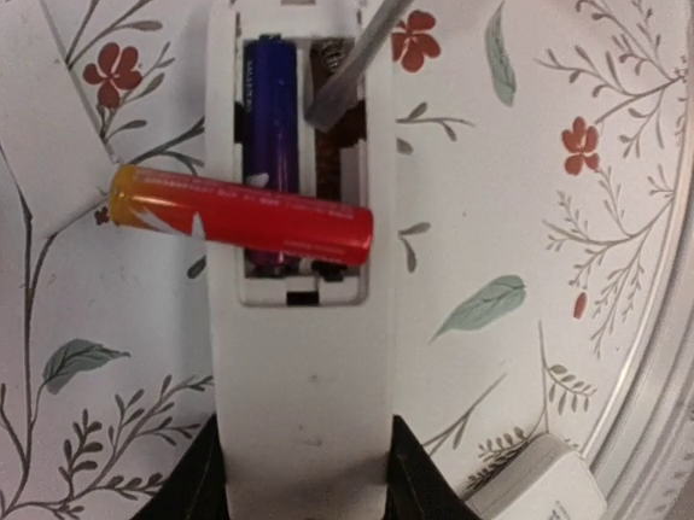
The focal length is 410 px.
If the robot grabbed at the view's centre and missed the red-orange battery at pixel (x=239, y=215), on which side of the red-orange battery at pixel (x=239, y=215) did that attempt land, left or right?
right
For a grab at the centre of this view, which way should the robot correct to get the red-orange battery at pixel (x=239, y=215), left or right?
left
